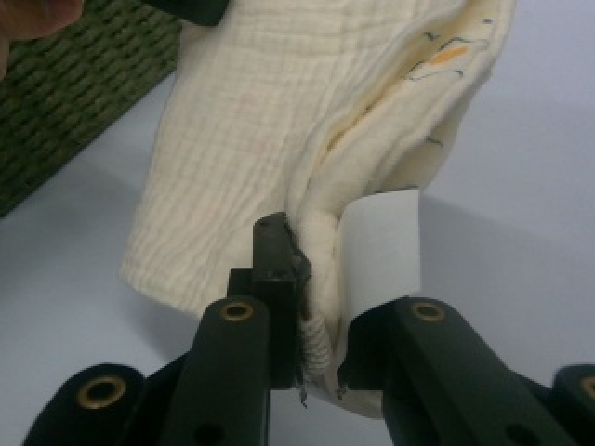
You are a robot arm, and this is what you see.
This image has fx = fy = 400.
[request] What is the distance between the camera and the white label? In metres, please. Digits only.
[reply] 0.079
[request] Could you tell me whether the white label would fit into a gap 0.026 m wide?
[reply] yep
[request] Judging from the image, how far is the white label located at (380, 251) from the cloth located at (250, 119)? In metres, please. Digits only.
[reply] 0.088
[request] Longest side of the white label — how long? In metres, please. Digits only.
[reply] 0.022
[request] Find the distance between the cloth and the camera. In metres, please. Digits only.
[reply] 0.150
